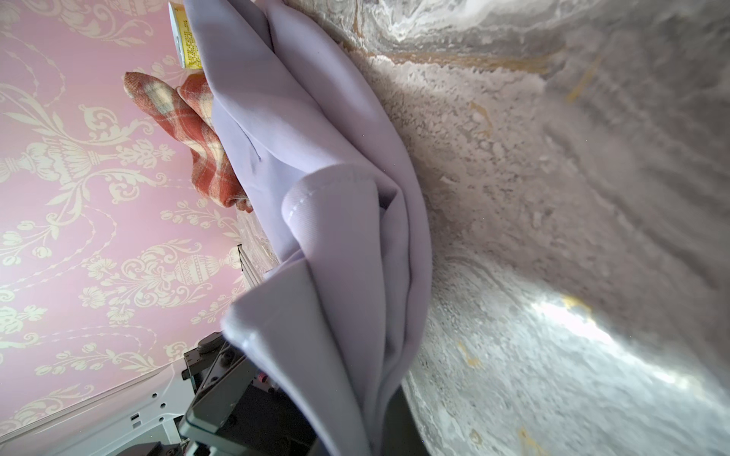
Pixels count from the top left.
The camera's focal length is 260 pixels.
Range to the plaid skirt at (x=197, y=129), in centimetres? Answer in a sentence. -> From the lens, the plaid skirt at (x=197, y=129) is about 41.4 centimetres away.
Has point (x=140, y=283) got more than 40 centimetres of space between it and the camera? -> yep
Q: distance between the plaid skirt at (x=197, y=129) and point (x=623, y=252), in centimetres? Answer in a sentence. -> Point (x=623, y=252) lies at a distance from the plaid skirt at (x=197, y=129) of about 50.8 centimetres.
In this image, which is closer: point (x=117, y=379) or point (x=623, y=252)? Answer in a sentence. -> Of point (x=117, y=379) and point (x=623, y=252), the one in front from the camera's view is point (x=623, y=252).
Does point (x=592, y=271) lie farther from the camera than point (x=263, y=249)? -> nope
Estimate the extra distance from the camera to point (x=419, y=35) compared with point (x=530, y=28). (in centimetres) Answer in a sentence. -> From the camera, point (x=419, y=35) is more distant than point (x=530, y=28) by 3.5 centimetres.
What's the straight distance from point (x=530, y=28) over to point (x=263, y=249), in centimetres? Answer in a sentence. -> Point (x=530, y=28) and point (x=263, y=249) sit about 46.9 centimetres from each other.
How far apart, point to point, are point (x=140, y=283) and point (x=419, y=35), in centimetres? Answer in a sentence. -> Point (x=419, y=35) lies at a distance from point (x=140, y=283) of about 77.6 centimetres.
